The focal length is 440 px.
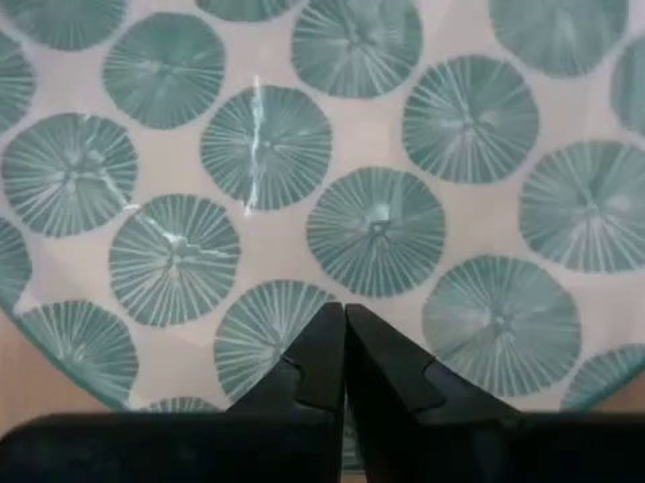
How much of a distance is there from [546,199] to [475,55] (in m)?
0.046

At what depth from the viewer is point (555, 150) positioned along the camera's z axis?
0.413 feet

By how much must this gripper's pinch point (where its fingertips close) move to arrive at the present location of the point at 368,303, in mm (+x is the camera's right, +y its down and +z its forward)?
(7, -3, 14)

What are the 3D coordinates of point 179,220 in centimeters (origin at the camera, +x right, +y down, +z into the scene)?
(-4.1, -0.6, 12.4)

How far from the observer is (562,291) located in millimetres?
123

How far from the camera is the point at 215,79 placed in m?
0.126

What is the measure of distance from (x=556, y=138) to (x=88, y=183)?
0.135 meters

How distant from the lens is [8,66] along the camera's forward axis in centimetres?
12.1

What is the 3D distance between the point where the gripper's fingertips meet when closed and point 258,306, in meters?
0.027

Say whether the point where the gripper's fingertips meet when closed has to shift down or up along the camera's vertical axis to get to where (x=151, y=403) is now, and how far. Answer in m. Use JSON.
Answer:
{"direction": "down", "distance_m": 0.023}

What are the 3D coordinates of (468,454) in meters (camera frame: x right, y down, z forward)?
(0.015, 0.022, 0.044)

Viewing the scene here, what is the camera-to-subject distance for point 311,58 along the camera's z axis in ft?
0.417

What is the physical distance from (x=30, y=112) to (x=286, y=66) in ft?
0.248

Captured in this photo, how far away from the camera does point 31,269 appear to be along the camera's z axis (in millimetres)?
114

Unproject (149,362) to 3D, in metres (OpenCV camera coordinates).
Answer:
(-0.048, 0.034, 0.118)

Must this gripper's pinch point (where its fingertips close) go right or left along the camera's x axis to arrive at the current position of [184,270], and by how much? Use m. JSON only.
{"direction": "left", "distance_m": 0.045}

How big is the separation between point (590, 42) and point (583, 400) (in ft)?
0.327

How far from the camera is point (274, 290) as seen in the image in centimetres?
12.2

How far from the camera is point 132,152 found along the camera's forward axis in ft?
0.412

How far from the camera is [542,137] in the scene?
0.413 ft

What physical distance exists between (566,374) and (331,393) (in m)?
0.086

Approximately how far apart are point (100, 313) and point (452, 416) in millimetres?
99
